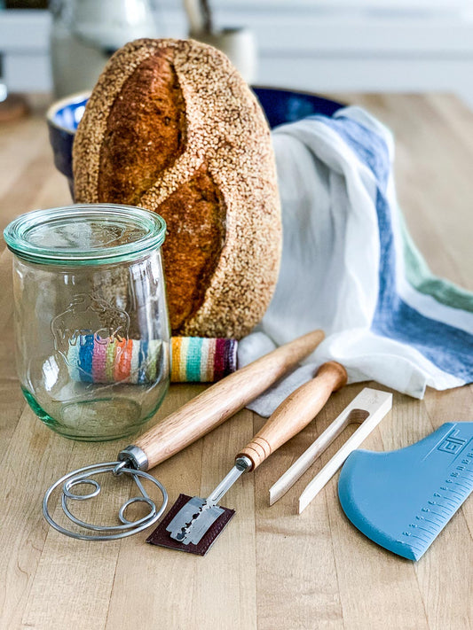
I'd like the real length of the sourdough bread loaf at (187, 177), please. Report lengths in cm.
23.4 centimeters

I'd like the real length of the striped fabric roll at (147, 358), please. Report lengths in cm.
11.6 centimeters

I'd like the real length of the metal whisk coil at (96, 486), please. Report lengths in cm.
7.9 centimeters

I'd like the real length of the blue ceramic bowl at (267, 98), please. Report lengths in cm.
29.0 centimeters

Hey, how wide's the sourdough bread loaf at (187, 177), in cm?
15.2 centimeters

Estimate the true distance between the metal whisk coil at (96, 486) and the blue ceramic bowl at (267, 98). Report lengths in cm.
55.8 centimeters

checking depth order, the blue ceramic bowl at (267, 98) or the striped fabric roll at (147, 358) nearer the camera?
the striped fabric roll

